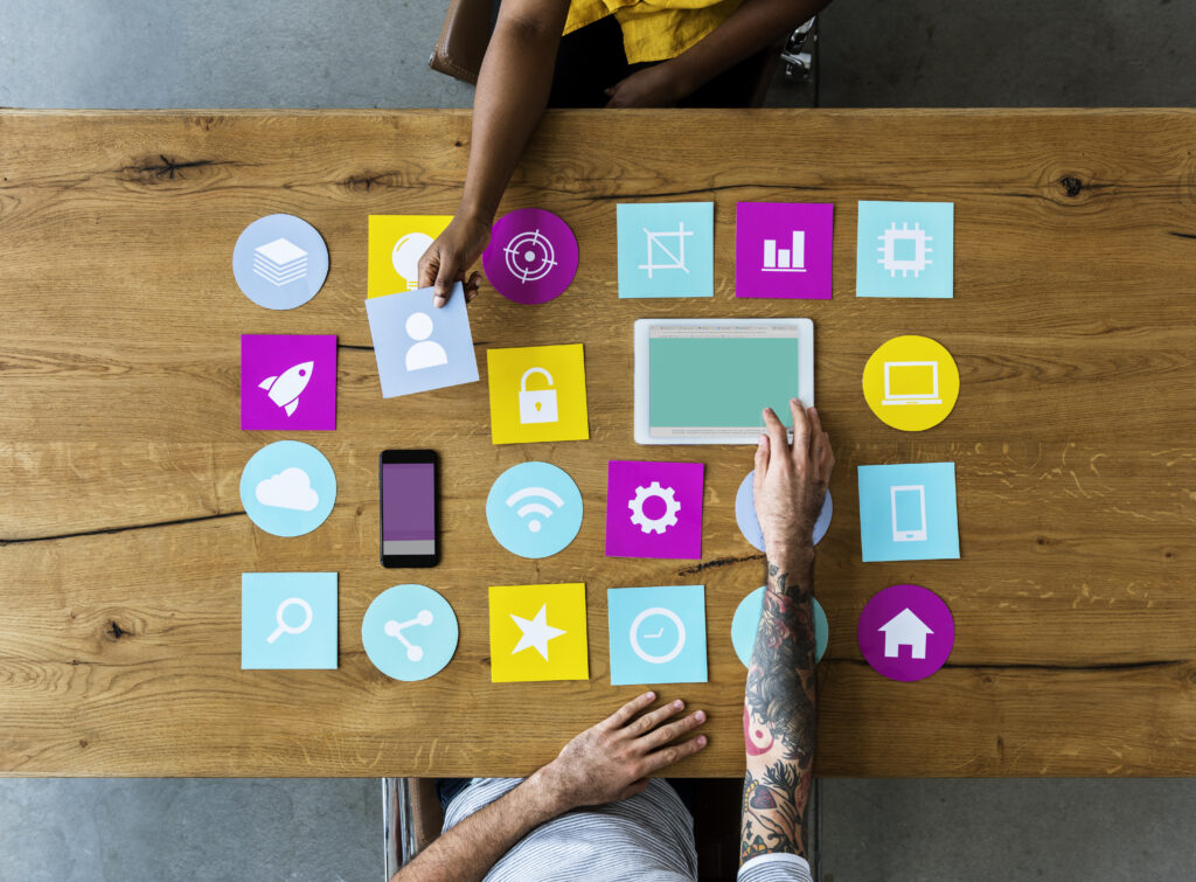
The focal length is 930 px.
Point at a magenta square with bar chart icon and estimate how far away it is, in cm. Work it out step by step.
Pixel: (784, 249)
Edge pixels: (736, 254), (831, 244)
Size in the image = sqrt((831 - 736)^2 + (254 - 244)^2) = 96 px
Real size: about 10.8 cm
Depth = focal length * real size / size in the image = 930 * 10.8 / 96 = 104.6 cm
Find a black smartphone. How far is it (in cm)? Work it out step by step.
Pixel: (409, 507)
Edge pixels: (408, 450), (410, 565)
Size in the image = sqrt((410 - 408)^2 + (565 - 450)^2) = 115 px
Real size: about 13.1 cm
Depth = focal length * real size / size in the image = 930 * 13.1 / 115 = 105.9 cm
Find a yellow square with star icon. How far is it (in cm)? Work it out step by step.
Pixel: (539, 633)
Edge pixels: (491, 658), (585, 608)
Size in the image = sqrt((585 - 491)^2 + (658 - 608)^2) = 106 px
Real size: about 12.2 cm
Depth = focal length * real size / size in the image = 930 * 12.2 / 106 = 107.0 cm
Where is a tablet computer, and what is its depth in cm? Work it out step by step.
Pixel: (718, 376)
Edge pixels: (635, 395), (812, 356)
Size in the image = sqrt((812 - 635)^2 + (395 - 356)^2) = 181 px
Real size: about 20.7 cm
Depth = focal length * real size / size in the image = 930 * 20.7 / 181 = 106.4 cm
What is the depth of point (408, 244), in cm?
106.5
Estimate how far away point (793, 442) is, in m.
1.05
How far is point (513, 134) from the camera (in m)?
1.03
